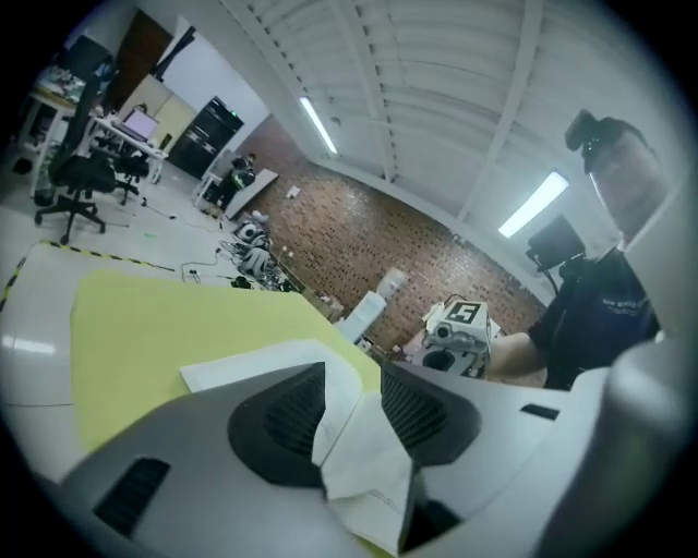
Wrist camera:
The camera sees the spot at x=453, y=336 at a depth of 245 millimeters.
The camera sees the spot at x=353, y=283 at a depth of 2844 millimeters.
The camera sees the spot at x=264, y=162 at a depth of 4350 millimeters.
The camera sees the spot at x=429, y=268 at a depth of 2517 millimeters.
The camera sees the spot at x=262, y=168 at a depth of 4317 millimeters.
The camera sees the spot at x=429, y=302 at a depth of 2443 millimeters.
